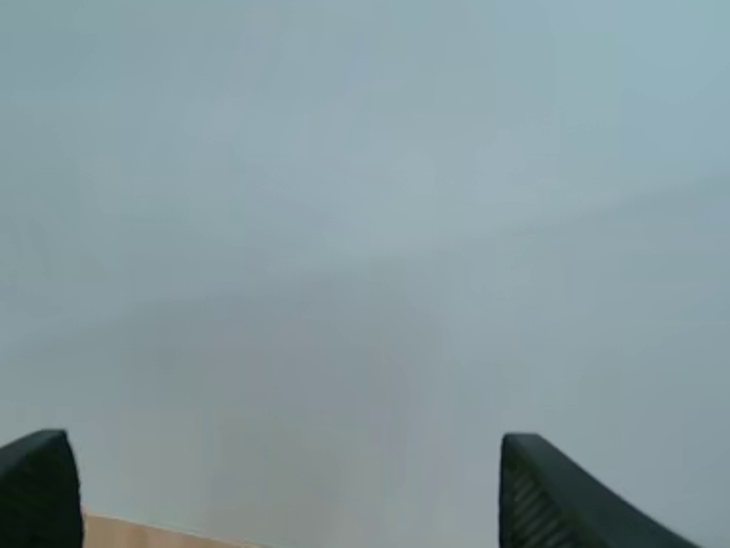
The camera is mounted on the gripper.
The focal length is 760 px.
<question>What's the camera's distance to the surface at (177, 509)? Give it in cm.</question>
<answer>Approximately 51.4 cm</answer>
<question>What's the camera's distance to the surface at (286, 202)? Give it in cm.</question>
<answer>Approximately 29.3 cm</answer>
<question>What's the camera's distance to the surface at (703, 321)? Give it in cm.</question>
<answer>Approximately 31.2 cm</answer>
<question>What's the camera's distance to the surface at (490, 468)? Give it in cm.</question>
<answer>Approximately 41.8 cm</answer>
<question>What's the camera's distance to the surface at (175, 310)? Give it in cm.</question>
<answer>Approximately 35.0 cm</answer>
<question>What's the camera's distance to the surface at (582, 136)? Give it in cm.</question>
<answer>Approximately 25.4 cm</answer>
